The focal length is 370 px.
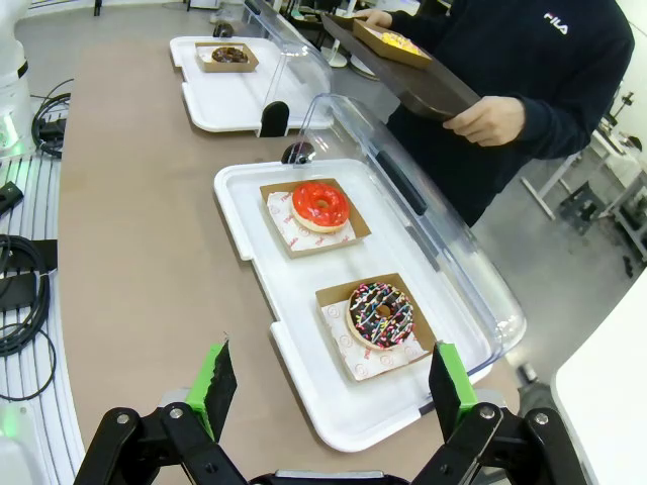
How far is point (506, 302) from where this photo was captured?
355mm

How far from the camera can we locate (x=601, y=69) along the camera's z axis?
17.81 inches

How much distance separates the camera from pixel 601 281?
2.567m

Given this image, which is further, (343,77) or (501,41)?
(343,77)

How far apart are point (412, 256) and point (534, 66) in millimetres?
429

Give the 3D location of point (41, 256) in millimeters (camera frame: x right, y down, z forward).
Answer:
(-506, 8, 521)

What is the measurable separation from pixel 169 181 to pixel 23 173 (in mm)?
442

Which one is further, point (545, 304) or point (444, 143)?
point (545, 304)

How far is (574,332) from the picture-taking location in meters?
2.053

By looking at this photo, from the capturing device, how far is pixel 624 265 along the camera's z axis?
9.687 feet

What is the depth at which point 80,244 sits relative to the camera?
0.432 meters

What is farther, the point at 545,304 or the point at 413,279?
the point at 545,304

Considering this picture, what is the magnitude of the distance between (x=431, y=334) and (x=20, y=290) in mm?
672

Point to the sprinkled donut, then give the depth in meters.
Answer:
(380, 314), 0.471 meters

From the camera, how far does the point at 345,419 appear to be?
40.3cm

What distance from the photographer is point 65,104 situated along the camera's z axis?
0.764 metres

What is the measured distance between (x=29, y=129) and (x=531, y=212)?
3.230m

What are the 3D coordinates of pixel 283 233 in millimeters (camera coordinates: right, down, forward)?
(-59, -26, 534)
